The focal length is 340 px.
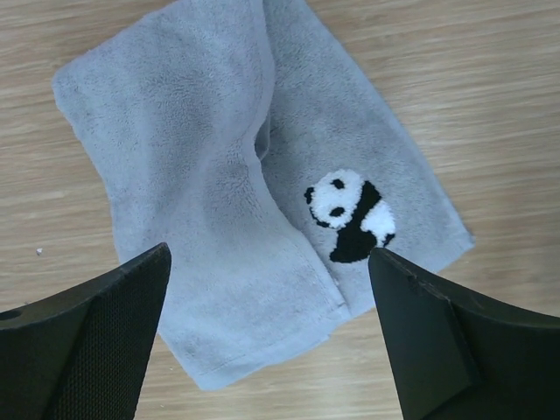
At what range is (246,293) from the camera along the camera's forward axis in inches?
9.40

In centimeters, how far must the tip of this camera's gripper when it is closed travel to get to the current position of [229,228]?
7.8

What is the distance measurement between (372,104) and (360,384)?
21.7 cm

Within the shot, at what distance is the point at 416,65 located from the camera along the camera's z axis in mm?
198

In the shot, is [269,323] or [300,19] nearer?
[300,19]

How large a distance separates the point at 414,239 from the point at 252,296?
11.8 cm

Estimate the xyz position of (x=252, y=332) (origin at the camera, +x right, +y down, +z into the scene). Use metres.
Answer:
(-0.021, 0.088, 0.251)

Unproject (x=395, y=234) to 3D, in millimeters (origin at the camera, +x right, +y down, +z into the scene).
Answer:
(77, 15, 232)

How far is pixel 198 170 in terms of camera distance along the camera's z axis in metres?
0.215

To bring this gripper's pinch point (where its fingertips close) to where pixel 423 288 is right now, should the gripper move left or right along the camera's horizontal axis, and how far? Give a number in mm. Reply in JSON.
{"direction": "right", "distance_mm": 44}

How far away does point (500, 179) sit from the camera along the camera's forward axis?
21.7 centimetres

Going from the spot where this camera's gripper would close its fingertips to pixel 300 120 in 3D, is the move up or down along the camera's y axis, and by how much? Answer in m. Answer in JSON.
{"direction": "up", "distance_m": 0.074}

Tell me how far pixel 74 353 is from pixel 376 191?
187 mm

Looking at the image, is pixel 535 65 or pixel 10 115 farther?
pixel 10 115

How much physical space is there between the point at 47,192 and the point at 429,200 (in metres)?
0.256

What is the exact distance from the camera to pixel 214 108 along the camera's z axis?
0.688 feet

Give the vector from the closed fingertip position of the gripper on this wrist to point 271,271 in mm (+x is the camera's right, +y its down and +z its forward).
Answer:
(-3, 22, 84)

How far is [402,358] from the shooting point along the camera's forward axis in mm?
114

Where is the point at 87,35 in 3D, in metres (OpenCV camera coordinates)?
(-0.114, -0.103, 0.199)

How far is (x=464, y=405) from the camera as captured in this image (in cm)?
7.9

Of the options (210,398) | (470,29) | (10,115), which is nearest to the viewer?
(470,29)

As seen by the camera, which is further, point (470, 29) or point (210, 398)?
point (210, 398)

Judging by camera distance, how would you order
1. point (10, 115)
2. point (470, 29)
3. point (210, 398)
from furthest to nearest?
1. point (210, 398)
2. point (10, 115)
3. point (470, 29)

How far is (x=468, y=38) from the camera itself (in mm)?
192

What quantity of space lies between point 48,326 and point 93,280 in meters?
0.036

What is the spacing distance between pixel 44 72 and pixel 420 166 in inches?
9.42

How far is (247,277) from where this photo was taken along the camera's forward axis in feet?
0.764
